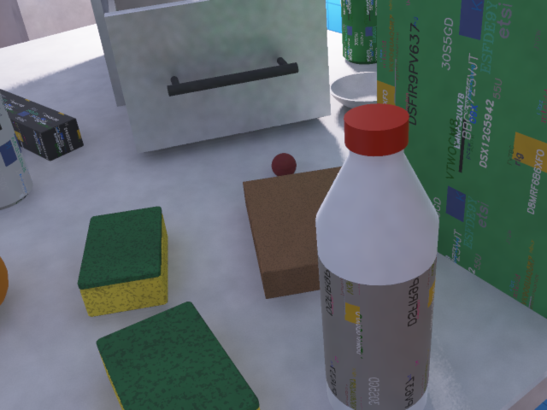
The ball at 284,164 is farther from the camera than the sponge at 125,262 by 0.138 m.
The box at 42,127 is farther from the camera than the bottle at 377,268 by 0.402 m.
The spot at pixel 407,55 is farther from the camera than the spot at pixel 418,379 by 0.095 m.
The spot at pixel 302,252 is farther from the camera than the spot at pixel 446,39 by 0.064 m.
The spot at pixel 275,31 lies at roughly 0.633 m from the camera.
